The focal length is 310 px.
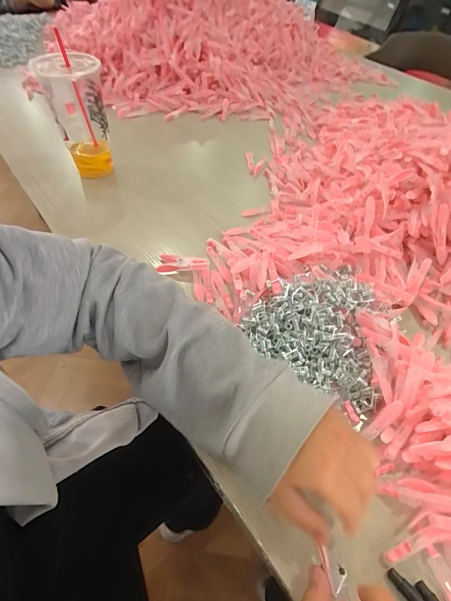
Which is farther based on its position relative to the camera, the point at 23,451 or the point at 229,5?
the point at 229,5

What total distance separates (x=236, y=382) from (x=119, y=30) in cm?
96.9

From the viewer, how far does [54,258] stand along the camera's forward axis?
0.30m

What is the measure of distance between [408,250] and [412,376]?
254 millimetres

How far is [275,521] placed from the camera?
0.969 feet

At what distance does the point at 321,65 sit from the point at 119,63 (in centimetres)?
68.6

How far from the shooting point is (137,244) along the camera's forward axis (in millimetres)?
528

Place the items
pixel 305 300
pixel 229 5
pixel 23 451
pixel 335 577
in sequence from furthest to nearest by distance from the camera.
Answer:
pixel 229 5 > pixel 305 300 > pixel 23 451 > pixel 335 577

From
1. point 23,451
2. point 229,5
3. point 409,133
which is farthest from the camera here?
point 229,5

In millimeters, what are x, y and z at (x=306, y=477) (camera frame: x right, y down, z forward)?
(62, 136, 240)

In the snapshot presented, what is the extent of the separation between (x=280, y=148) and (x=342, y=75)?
597mm

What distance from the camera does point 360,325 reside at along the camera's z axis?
1.276ft

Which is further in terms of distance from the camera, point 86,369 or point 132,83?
point 86,369

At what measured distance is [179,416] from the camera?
30.8 centimetres

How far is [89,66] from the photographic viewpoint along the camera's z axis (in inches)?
19.60

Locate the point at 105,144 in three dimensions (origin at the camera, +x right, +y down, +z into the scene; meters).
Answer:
(-0.223, -0.291, 0.584)

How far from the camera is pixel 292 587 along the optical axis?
0.873 feet

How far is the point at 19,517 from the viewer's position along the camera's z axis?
365 mm

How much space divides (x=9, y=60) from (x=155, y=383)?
3.523ft

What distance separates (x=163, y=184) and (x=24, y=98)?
1.695ft

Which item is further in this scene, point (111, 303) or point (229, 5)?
point (229, 5)

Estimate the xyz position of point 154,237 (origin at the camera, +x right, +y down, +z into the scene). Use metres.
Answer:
(-0.122, -0.108, 0.539)

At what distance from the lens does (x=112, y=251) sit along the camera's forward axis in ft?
1.17
